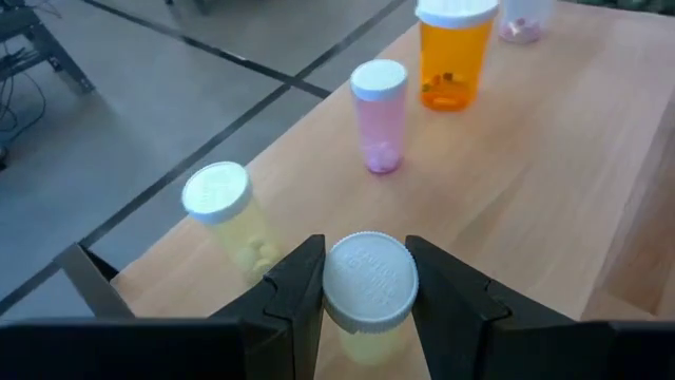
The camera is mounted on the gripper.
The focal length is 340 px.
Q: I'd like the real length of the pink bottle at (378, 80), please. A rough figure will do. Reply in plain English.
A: Best guess, 6 centimetres.
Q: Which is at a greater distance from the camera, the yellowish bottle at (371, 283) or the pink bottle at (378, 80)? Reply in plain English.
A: My answer is the pink bottle.
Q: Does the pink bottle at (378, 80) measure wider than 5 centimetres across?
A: Nope
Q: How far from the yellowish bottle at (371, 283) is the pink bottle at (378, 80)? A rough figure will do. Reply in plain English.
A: I get 11 centimetres.
